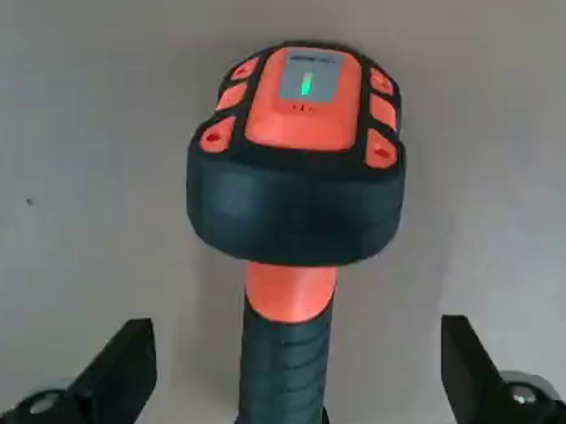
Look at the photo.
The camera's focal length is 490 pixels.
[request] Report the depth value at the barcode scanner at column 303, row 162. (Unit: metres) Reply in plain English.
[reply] The distance from the camera to the barcode scanner at column 303, row 162 is 0.137 meters.
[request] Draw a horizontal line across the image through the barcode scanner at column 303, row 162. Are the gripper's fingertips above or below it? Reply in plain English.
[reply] The gripper's fingertips appear below the barcode scanner at column 303, row 162 in the image.
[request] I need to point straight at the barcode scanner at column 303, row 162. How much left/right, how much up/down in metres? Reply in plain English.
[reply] The end effector points straight at the barcode scanner at column 303, row 162 after shifting 0.002 meters to the right and 0.053 meters up.
